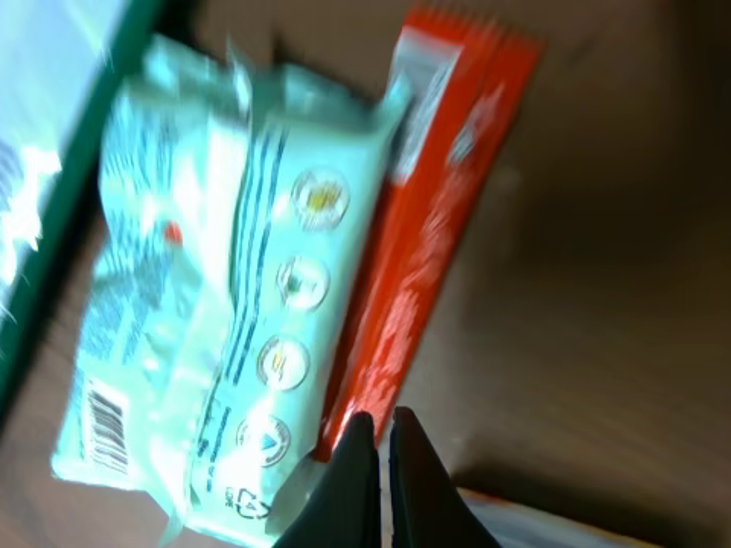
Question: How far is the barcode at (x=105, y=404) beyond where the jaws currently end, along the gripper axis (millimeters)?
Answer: 30

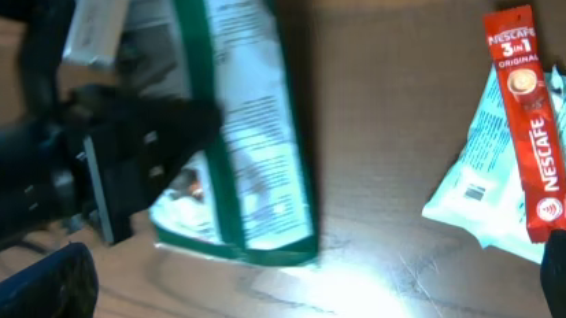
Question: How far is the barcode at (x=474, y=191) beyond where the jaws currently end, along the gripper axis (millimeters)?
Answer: 186

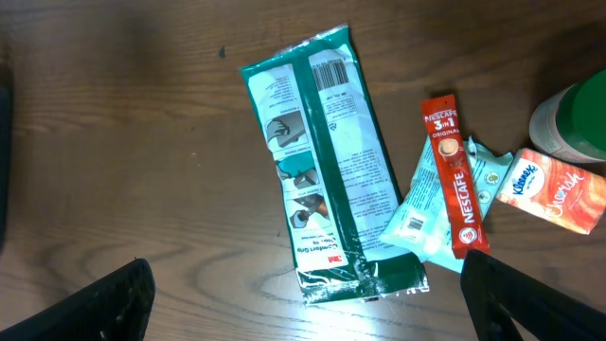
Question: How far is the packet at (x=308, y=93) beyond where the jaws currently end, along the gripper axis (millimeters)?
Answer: 280

